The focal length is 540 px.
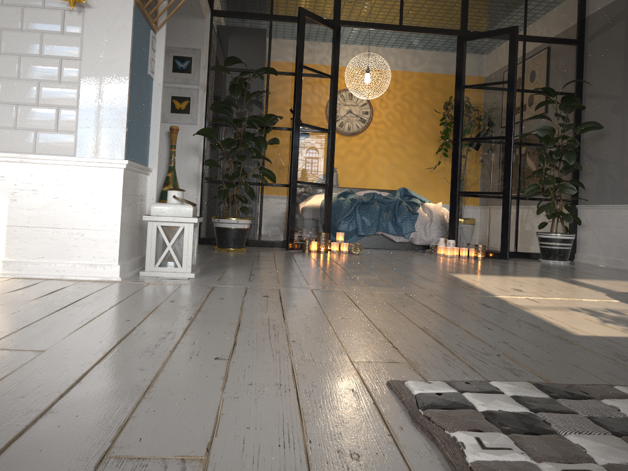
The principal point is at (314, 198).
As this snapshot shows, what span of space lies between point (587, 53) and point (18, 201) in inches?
221

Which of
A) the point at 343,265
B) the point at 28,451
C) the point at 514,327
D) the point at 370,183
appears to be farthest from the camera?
the point at 370,183

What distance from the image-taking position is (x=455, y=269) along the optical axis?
4151 mm

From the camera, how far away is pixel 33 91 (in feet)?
8.65

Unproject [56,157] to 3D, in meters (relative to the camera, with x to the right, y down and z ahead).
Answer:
(-1.25, -0.20, 2.64)

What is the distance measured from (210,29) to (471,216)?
327 centimetres

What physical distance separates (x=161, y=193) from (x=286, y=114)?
1489 millimetres

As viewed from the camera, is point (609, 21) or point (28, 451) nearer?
point (28, 451)

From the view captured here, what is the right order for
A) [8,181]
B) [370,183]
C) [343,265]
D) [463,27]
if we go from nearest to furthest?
[8,181], [343,265], [463,27], [370,183]

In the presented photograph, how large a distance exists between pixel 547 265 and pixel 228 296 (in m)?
3.65

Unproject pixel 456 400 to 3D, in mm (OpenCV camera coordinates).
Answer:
(284, 401, 1079)

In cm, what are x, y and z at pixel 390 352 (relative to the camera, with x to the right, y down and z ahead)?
(22, 44, 155)

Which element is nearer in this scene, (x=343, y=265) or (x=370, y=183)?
(x=343, y=265)

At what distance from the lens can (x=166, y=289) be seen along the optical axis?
2.50 meters

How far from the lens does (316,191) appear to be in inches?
212

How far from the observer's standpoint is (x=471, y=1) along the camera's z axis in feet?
18.9

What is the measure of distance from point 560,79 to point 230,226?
3.87m

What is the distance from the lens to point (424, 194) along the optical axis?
840 cm

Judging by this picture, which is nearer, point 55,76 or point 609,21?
point 55,76

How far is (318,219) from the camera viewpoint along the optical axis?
543 cm

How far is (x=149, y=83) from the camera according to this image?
3163 millimetres

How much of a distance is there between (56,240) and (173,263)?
0.59m

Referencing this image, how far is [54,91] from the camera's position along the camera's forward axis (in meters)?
2.64
